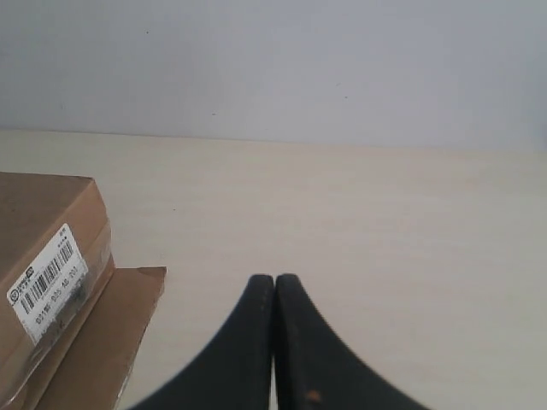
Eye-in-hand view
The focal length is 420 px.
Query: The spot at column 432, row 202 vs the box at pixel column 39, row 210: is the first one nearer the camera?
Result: no
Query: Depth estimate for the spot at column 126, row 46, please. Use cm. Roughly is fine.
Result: around 62 cm
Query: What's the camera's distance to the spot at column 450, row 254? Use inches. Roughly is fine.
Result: around 18 in
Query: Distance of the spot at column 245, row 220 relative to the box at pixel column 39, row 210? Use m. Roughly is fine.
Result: around 0.23 m
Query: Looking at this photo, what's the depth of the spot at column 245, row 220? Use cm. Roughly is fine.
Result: around 49 cm
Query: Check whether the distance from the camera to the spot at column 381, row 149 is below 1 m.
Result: yes
